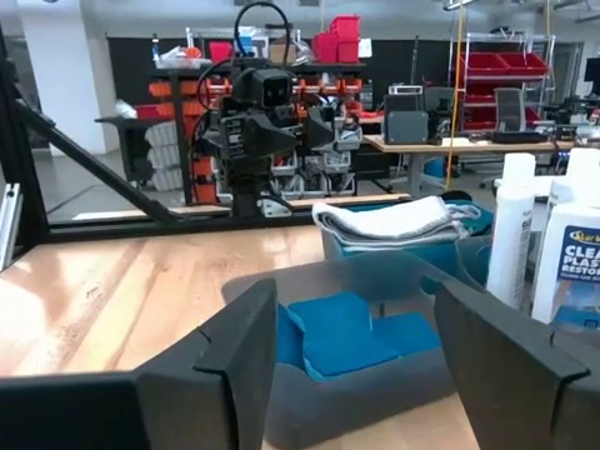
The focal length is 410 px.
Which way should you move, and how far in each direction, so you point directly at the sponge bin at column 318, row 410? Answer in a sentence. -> For a straight-on approach to the sponge bin at column 318, row 410, shift the end effector 15 millimetres left and 158 millimetres down.
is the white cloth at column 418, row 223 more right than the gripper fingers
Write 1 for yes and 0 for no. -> 1
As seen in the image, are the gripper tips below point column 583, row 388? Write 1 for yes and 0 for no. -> 0.
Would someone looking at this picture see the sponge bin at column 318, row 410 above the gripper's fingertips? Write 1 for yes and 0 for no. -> 0.
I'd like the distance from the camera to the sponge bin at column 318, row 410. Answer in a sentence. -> The sponge bin at column 318, row 410 has a depth from the camera of 276 millimetres.
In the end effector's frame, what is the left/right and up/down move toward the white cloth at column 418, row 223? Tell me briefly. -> Shift 110 millimetres right and 123 millimetres down.
